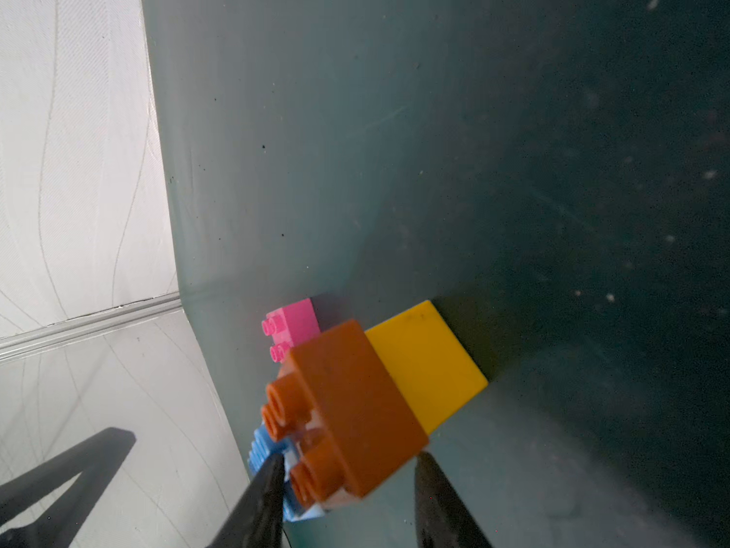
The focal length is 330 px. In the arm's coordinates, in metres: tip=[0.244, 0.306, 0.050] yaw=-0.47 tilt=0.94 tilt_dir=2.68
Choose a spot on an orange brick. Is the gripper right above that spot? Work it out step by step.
Orange brick: at (347, 405)
Going straight down, the gripper lands at: (343, 475)
Gap right in the image: about 0.001 m
Gap up in the image: about 0.025 m
Image right, in the arm's axes = (cos(yaw), sin(yaw)) = (cos(-0.47), sin(-0.47)) = (0.892, -0.453)
Image up, in the arm's axes = (-sin(yaw), cos(yaw)) = (0.453, 0.892)
Move = gap right * image right + gap up * image up = 0.001 * (0.892, -0.453) + 0.025 * (0.453, 0.892) = (0.012, 0.022) m
Goal = tip + move = (0.244, 0.306) + (0.012, 0.022) = (0.256, 0.328) m
Length of the move = sqrt(0.012^2 + 0.022^2) = 0.025 m
Lined up (within 0.02 m)? 0.025 >= 0.02, so no
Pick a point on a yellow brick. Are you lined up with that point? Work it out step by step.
Yellow brick: at (423, 365)
Going straight down, the gripper lands at: (343, 475)
Gap right in the image: about -0.001 m
Gap up in the image: about 0.023 m
Image right, in the arm's axes = (cos(yaw), sin(yaw)) = (cos(-0.47), sin(-0.47)) = (0.892, -0.453)
Image up, in the arm's axes = (-sin(yaw), cos(yaw)) = (0.453, 0.892)
Move = gap right * image right + gap up * image up = -0.001 * (0.892, -0.453) + 0.023 * (0.453, 0.892) = (0.010, 0.021) m
Goal = tip + move = (0.244, 0.306) + (0.010, 0.021) = (0.254, 0.327) m
Length of the move = sqrt(0.010^2 + 0.021^2) = 0.023 m
Lined up (within 0.02 m)? 0.023 >= 0.02, so no
